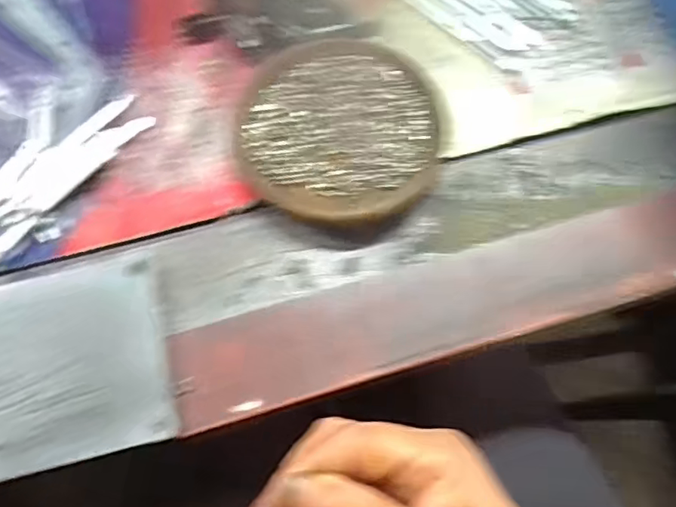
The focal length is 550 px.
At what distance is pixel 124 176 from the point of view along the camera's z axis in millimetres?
306

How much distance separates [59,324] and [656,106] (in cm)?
34.6

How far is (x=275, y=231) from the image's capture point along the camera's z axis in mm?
299

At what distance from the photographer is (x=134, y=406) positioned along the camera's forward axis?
0.260m

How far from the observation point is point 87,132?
310mm

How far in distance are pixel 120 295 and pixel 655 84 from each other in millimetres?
319

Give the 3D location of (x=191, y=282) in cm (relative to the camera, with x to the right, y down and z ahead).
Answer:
(-7.7, 1.5, 28.7)

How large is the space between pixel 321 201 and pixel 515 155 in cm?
11.5

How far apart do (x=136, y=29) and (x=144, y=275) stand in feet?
0.529

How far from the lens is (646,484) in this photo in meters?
0.856

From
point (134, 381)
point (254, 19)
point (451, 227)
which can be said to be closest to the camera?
point (134, 381)

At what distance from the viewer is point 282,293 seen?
29.0 centimetres

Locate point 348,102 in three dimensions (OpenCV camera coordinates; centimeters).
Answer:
(0.6, -8.7, 31.8)

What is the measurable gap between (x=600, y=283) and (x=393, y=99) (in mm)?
149

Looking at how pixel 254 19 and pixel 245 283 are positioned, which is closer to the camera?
pixel 245 283

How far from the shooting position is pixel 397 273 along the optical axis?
0.291 metres

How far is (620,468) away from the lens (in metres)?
0.882

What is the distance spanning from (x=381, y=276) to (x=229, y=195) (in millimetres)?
94

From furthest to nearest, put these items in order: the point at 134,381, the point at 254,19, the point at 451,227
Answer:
1. the point at 254,19
2. the point at 451,227
3. the point at 134,381

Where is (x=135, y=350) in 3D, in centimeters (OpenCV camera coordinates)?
(-10.0, 4.8, 27.0)

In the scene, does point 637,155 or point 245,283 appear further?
point 637,155

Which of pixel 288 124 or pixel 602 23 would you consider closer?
pixel 288 124

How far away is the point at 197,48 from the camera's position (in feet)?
1.090
